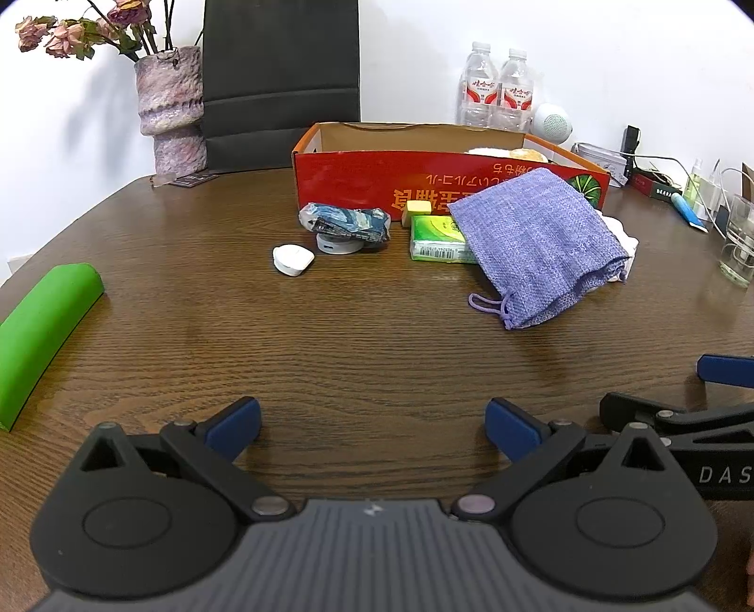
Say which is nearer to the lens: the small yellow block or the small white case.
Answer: small white case
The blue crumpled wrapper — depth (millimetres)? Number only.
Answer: 271
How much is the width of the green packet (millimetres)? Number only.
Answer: 42
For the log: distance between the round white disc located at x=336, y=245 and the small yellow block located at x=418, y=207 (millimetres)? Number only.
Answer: 77
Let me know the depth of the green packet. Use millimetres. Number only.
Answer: 259
